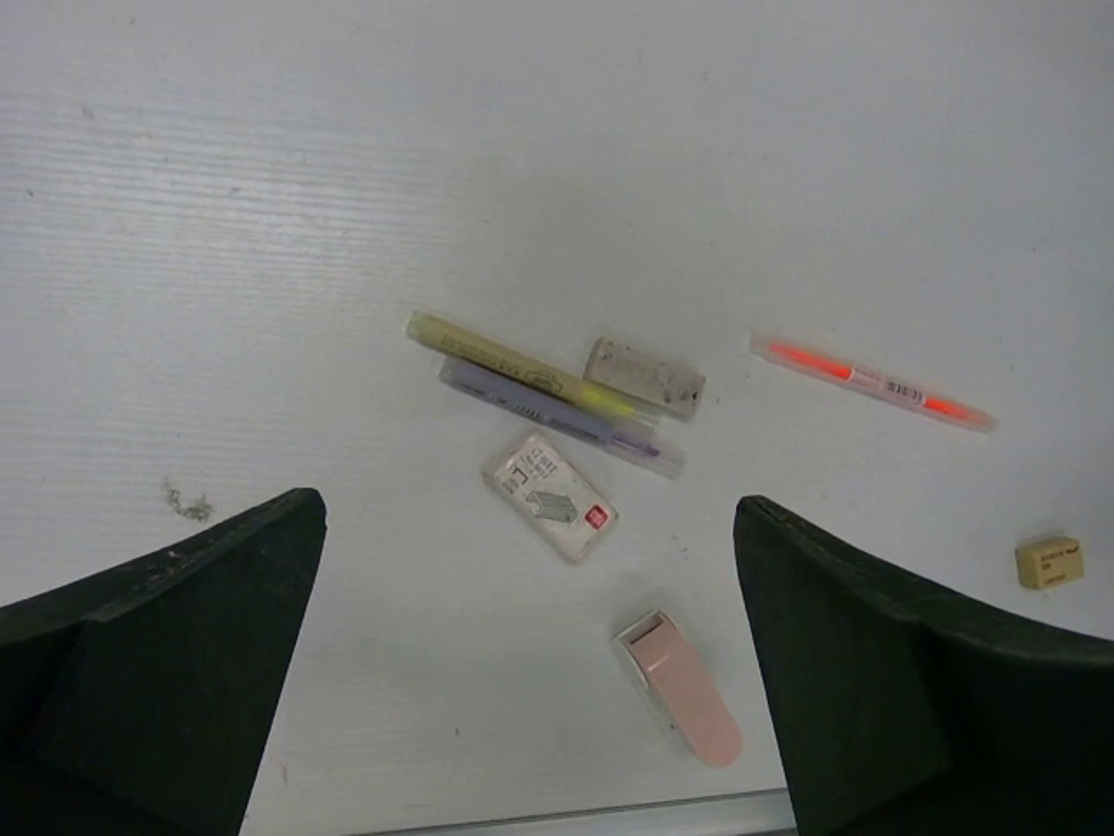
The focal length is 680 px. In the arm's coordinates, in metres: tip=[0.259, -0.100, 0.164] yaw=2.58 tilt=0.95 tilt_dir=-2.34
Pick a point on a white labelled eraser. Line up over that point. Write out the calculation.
White labelled eraser: pixel (531, 474)
Where the gripper would land: (439, 478)
Offset right in the picture ≈ 0.036 m
Offset up in the picture ≈ 0.003 m
Picture right, in the arm's axes = (cos(yaw), sin(yaw)) = (cos(2.58), sin(2.58)) = (-0.846, 0.533)
Picture up, in the arm's axes = (-sin(yaw), cos(yaw)) = (-0.533, -0.846)
Move = offset right × picture right + offset up × picture up = 0.036 × (-0.846, 0.533) + 0.003 × (-0.533, -0.846) = (-0.032, 0.017) m
Target = tip + move = (0.259, -0.100) + (-0.032, 0.017) = (0.227, -0.083) m
Length of the move = √((-0.032)² + 0.017²) = 0.036 m
Lined up to begin with (within 0.02 m)? 0.036 ≥ 0.02, so no
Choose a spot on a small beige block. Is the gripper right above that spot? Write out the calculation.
Small beige block: pixel (1050, 561)
Where the gripper would land: (439, 478)
Offset right in the picture ≈ 0.327 m
Offset up in the picture ≈ -0.046 m
Picture right, in the arm's axes = (cos(yaw), sin(yaw)) = (cos(2.58), sin(2.58)) = (-0.846, 0.533)
Picture up, in the arm's axes = (-sin(yaw), cos(yaw)) = (-0.533, -0.846)
Move = offset right × picture right + offset up × picture up = 0.327 × (-0.846, 0.533) + (-0.046) × (-0.533, -0.846) = (-0.252, 0.213) m
Target = tip + move = (0.259, -0.100) + (-0.252, 0.213) = (0.007, 0.113) m
Length of the move = √((-0.252)² + 0.213²) = 0.330 m
Lined up (within 0.02 m)? 0.330 ≥ 0.02, so no
